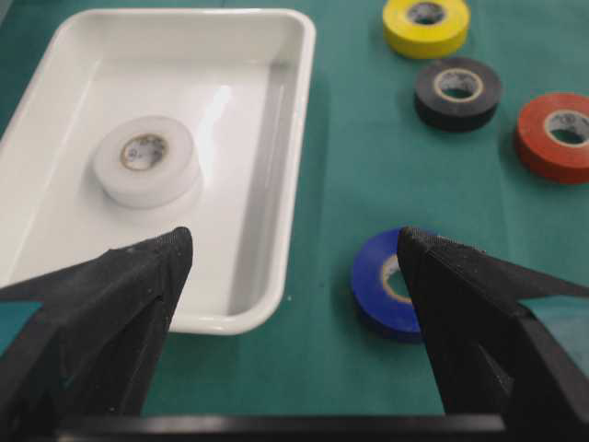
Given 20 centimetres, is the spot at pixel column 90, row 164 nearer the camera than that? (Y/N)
N.
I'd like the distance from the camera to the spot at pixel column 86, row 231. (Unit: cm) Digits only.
43.5
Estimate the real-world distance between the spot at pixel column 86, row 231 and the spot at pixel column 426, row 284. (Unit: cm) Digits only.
34.6
